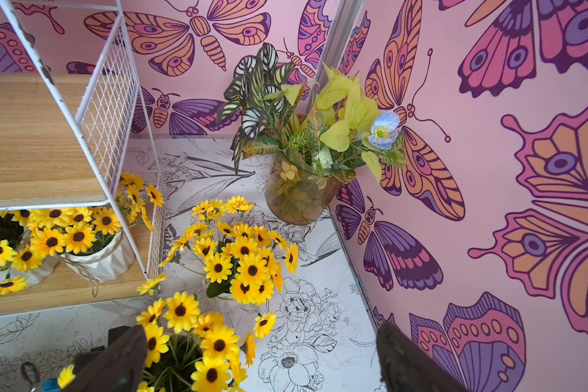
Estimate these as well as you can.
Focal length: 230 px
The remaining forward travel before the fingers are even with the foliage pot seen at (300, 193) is 0.35 m.
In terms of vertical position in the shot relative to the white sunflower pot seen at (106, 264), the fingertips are further down.
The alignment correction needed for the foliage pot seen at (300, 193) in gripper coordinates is 0.07 m right and 0.09 m down.
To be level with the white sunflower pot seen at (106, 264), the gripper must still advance 0.22 m.
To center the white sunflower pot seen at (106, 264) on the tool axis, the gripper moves 0.24 m left and 0.15 m down.
